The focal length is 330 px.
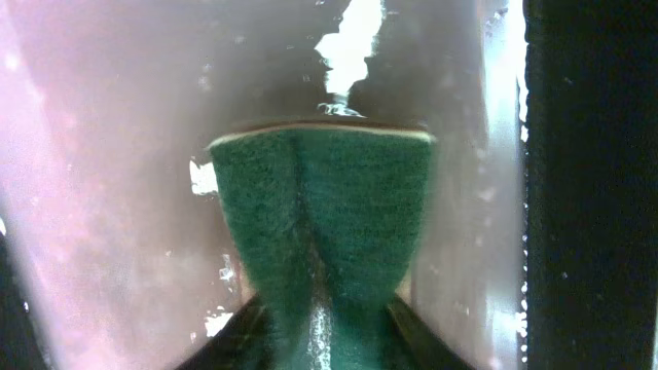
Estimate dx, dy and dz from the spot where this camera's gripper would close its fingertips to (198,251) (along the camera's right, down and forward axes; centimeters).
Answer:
(-4.3, -1.2, 1.8)

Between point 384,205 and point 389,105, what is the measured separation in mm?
31

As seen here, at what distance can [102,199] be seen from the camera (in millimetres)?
108

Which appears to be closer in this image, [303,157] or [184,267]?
[303,157]

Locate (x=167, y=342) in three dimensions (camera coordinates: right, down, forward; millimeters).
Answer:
(-58, 58, 120)

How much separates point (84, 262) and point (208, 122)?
0.214ft

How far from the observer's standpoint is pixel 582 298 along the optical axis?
11.4 centimetres

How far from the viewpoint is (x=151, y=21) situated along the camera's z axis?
0.10 meters

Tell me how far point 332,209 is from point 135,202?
0.215 ft

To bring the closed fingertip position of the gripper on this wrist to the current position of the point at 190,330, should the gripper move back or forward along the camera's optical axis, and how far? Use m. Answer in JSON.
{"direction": "forward", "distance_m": 0.025}

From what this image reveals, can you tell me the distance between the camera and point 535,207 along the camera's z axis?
10.8cm

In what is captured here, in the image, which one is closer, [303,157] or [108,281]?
[303,157]

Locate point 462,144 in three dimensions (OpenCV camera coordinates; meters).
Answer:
(0.043, -0.012, 0.105)

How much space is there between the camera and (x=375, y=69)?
0.328 feet

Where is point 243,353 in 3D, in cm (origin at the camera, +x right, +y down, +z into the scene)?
(-1.5, 3.1, 6.2)

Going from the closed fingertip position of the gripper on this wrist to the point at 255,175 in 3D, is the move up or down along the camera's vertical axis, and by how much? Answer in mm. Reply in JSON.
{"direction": "up", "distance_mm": 37}

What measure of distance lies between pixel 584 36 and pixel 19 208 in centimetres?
18.3

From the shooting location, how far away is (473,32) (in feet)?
0.32

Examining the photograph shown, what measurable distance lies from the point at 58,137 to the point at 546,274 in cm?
16.6

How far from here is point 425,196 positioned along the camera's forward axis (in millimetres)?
109

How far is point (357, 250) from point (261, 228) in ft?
0.09

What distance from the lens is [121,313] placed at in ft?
0.39

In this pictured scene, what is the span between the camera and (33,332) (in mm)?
117

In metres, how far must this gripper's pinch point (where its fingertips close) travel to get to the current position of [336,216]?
0.03
